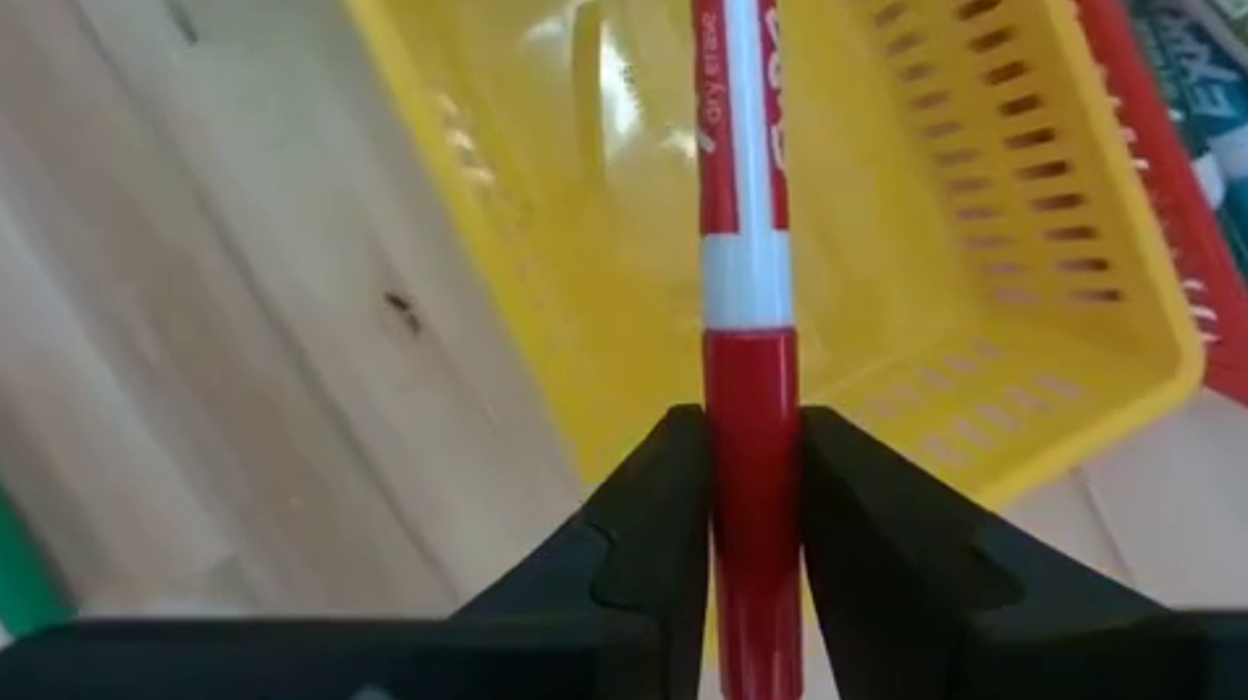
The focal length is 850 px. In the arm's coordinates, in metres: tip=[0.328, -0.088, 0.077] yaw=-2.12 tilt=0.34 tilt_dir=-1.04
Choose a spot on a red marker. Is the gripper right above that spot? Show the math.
Red marker: at (745, 273)
Going straight down, the gripper lands at: (749, 430)
Error right in the picture ~ -0.003 m
Error up in the picture ~ 0.020 m
Picture right, in the arm's axes = (cos(yaw), sin(yaw)) = (cos(-2.12), sin(-2.12)) = (-0.522, -0.853)
Picture up, in the arm's axes = (-sin(yaw), cos(yaw)) = (0.853, -0.522)
Move = error right * picture right + error up * picture up = -0.003 * (-0.522, -0.853) + 0.020 * (0.853, -0.522) = (0.019, -0.008) m
Goal = tip + move = (0.328, -0.088) + (0.019, -0.008) = (0.347, -0.096) m
Distance to move = sqrt(0.019**2 + (-0.008)**2) = 0.021 m
Lined up (within 0.02 m)? 0.021 >= 0.02, so no
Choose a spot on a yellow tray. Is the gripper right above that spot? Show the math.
Yellow tray: at (1000, 344)
Going straight down, the gripper lands at: (749, 430)
Error right in the picture ~ 0.081 m
Error up in the picture ~ -0.001 m
Picture right, in the arm's axes = (cos(yaw), sin(yaw)) = (cos(-2.12), sin(-2.12)) = (-0.522, -0.853)
Picture up, in the arm's axes = (-sin(yaw), cos(yaw)) = (0.853, -0.522)
Move = error right * picture right + error up * picture up = 0.081 * (-0.522, -0.853) + (-0.001) * (0.853, -0.522) = (-0.043, -0.069) m
Goal = tip + move = (0.328, -0.088) + (-0.043, -0.069) = (0.285, -0.157) m
Distance to move = sqrt((-0.043)**2 + (-0.069)**2) = 0.081 m
Lined up (within 0.02 m)? 0.081 >= 0.02, so no
